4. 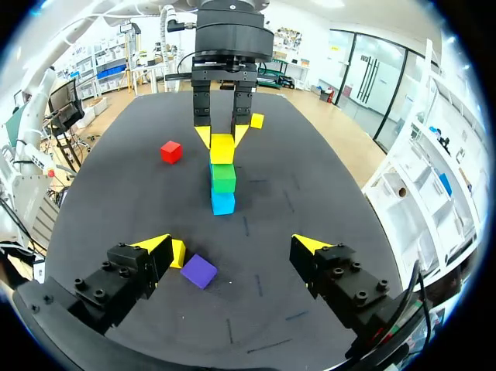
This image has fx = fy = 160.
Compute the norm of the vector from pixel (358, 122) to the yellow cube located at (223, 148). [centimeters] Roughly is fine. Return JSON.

{"result_cm": 410}

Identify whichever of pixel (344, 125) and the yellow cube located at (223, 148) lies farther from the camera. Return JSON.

{"result": "pixel (344, 125)"}

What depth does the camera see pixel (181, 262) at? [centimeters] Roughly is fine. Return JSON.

{"result_cm": 17}

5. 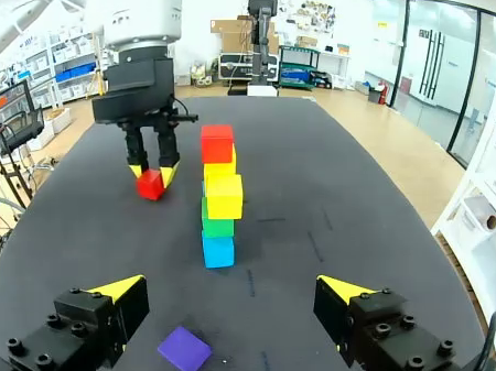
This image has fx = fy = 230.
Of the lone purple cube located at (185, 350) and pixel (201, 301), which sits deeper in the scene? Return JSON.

{"result": "pixel (201, 301)"}

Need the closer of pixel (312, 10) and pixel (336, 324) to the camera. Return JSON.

{"result": "pixel (336, 324)"}

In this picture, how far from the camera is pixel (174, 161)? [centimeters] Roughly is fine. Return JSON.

{"result_cm": 30}

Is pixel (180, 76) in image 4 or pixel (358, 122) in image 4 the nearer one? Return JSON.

{"result": "pixel (180, 76) in image 4"}

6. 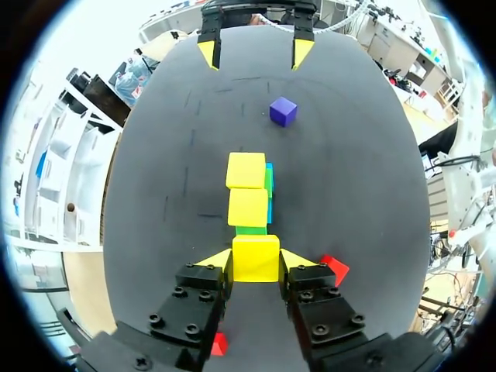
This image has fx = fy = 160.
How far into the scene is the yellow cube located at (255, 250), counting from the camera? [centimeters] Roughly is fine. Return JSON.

{"result_cm": 10}

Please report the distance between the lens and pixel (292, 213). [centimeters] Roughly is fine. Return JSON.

{"result_cm": 21}

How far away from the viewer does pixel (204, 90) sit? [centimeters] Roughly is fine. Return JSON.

{"result_cm": 28}

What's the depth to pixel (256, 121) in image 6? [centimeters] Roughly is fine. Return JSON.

{"result_cm": 25}

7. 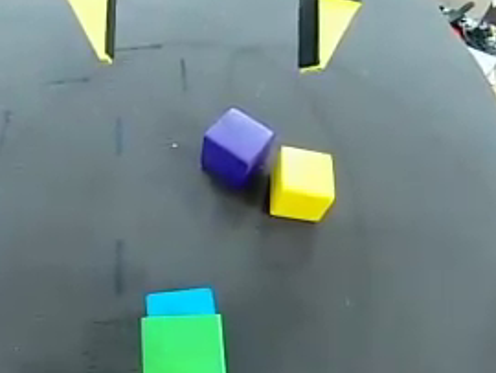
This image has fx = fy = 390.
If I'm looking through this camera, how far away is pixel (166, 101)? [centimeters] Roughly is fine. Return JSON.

{"result_cm": 26}

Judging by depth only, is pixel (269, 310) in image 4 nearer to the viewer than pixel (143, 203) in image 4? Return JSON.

{"result": true}

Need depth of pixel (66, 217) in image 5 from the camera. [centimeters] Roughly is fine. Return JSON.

{"result_cm": 27}

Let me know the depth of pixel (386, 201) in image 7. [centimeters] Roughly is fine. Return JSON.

{"result_cm": 25}

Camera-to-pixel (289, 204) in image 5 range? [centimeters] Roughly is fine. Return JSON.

{"result_cm": 32}

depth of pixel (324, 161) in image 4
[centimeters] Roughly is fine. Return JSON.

{"result_cm": 37}

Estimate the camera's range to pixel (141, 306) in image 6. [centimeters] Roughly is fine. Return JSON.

{"result_cm": 19}

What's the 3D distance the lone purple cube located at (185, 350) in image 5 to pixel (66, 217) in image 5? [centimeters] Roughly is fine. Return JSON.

{"result_cm": 28}

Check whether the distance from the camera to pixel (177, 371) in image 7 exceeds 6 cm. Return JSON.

{"result": true}

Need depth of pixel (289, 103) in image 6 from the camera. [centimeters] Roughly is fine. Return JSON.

{"result_cm": 22}

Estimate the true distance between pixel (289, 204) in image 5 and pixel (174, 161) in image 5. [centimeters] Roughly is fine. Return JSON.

{"result_cm": 17}

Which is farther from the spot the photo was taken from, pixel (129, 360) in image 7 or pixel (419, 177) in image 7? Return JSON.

{"result": "pixel (419, 177) in image 7"}

